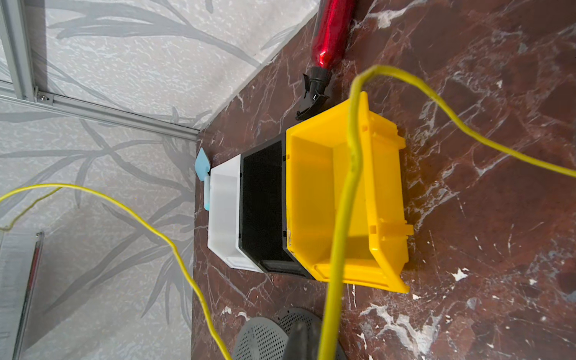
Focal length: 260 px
The camera sees the point at (202, 20) at a depth of 506 mm.
The distance between the lens and the point at (521, 209) is 200 mm.
Along the camera's viewing axis, the point at (471, 78) is 241 mm out.
Of the point at (141, 256) and the point at (419, 155), nearest the camera position is the point at (419, 155).
From where the picture was taken, the point at (327, 166) is about 355 mm away.
The real-world distance between the point at (68, 347) and the point at (141, 256) is approximately 229 mm.
The z-distance from the camera to the point at (68, 347) is 626 mm.
Straight-line distance, the point at (327, 166) to the point at (471, 78): 184 mm.
